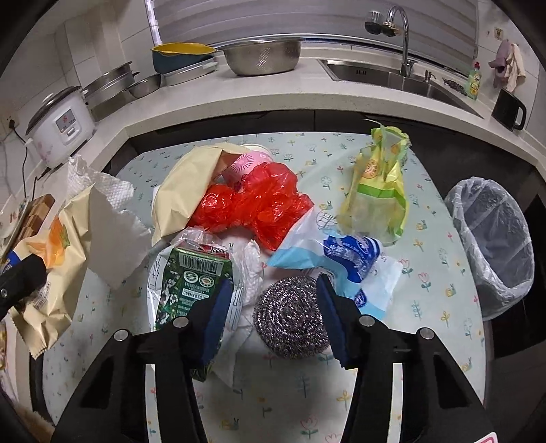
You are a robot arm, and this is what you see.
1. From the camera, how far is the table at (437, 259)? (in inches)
7.9 in
